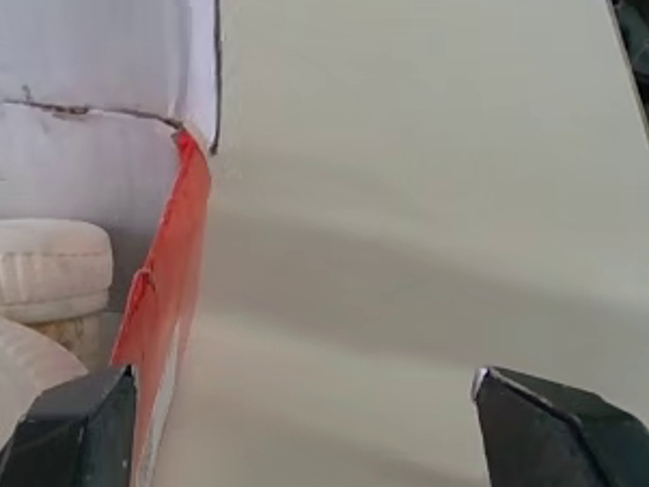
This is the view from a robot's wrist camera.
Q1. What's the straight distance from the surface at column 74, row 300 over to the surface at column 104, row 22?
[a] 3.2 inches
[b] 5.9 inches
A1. [a]

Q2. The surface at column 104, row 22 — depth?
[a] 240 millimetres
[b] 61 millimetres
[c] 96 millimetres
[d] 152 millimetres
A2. [a]

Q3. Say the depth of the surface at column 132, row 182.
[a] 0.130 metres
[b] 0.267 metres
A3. [b]

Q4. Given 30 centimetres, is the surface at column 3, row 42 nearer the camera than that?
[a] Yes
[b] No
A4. [a]

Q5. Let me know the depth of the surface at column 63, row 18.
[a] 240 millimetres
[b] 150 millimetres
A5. [a]

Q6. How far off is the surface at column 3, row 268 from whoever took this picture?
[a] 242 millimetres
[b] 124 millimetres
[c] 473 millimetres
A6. [a]

